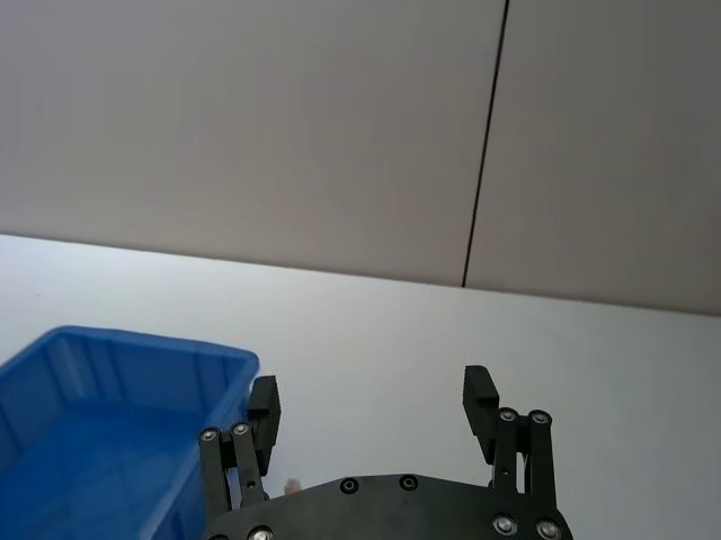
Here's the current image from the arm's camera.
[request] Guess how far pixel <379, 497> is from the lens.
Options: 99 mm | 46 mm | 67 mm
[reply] 99 mm
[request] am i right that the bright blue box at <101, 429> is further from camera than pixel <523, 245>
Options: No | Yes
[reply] No
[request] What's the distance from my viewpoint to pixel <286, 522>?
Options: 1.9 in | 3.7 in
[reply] 3.7 in
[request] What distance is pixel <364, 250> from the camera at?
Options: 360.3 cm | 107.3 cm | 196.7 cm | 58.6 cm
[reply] 58.6 cm
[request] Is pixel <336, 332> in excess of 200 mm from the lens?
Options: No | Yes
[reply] Yes
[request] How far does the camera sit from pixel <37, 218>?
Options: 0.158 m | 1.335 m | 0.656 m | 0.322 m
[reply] 0.656 m
